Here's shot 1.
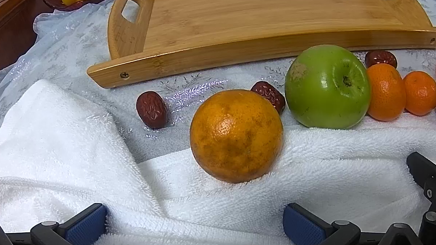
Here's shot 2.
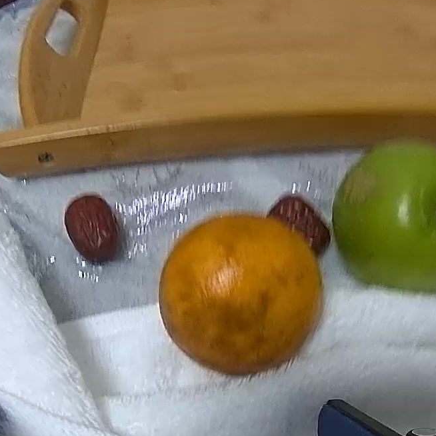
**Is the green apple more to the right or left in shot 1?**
right

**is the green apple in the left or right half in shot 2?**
right

